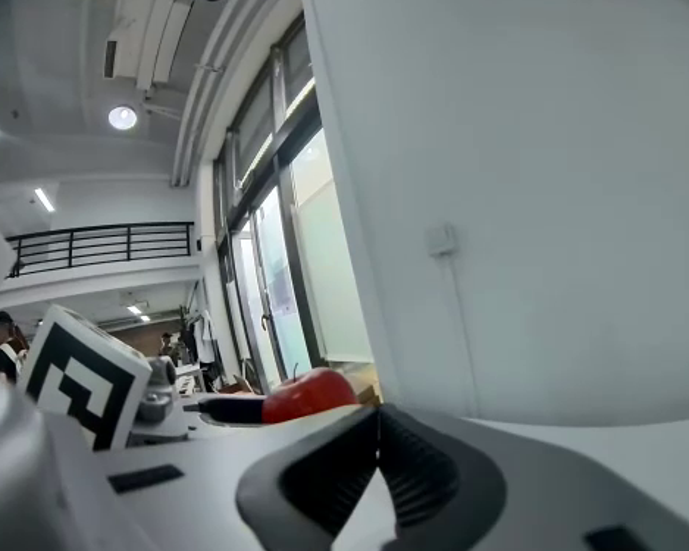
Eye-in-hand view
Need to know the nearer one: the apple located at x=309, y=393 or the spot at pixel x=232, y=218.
the apple located at x=309, y=393

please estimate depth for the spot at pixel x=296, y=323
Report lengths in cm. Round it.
approx. 190 cm

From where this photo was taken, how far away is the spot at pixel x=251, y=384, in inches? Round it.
approx. 123 in

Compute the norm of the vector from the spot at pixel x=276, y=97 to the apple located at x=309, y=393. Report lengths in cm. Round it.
approx. 275 cm

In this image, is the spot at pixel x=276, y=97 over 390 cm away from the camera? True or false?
false

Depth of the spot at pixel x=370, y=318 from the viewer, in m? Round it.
approx. 0.80 m

